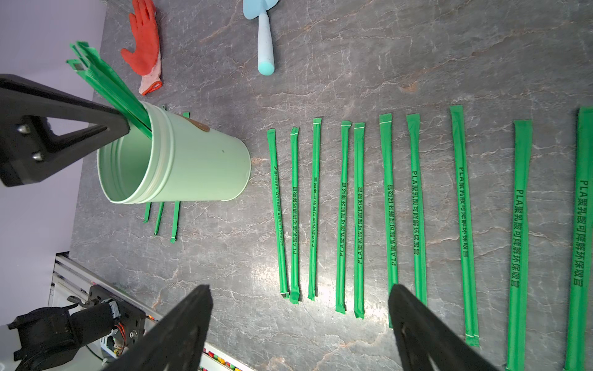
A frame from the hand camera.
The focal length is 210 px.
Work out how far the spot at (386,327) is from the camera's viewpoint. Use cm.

24.8 centimetres

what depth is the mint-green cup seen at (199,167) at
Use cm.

25.3 centimetres

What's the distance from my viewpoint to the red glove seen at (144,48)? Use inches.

18.6 inches

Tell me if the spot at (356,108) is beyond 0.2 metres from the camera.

Yes

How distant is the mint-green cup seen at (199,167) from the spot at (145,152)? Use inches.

2.8 inches

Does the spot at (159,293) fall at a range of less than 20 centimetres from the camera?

No

